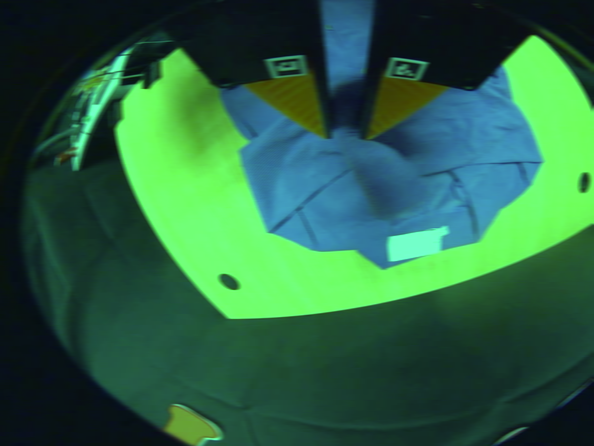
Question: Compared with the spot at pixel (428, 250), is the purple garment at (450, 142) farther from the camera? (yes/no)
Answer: no

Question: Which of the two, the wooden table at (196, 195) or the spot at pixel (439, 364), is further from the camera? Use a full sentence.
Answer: Comparing how far the wooden table at (196, 195) and the spot at pixel (439, 364) are from the camera, the farther is the wooden table at (196, 195).

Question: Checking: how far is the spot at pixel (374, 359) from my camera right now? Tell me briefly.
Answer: The spot at pixel (374, 359) sits 0.249 metres from the camera.

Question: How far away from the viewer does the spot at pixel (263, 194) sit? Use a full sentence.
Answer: The z-distance from the camera to the spot at pixel (263, 194) is 0.338 metres.

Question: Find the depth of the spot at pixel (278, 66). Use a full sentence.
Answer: Seen from the camera, the spot at pixel (278, 66) lies at a depth of 0.062 metres.

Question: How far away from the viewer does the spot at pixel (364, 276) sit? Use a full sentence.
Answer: The picture puts the spot at pixel (364, 276) at a depth of 0.395 metres.

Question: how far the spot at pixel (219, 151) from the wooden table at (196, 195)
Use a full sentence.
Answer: The direct distance between the spot at pixel (219, 151) and the wooden table at (196, 195) works out to 0.117 metres.

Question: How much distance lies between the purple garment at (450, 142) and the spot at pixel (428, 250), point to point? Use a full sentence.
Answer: The Euclidean distance from the purple garment at (450, 142) to the spot at pixel (428, 250) measures 0.213 metres.

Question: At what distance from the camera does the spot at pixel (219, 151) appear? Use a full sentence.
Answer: The range from the camera to the spot at pixel (219, 151) is 0.345 metres.

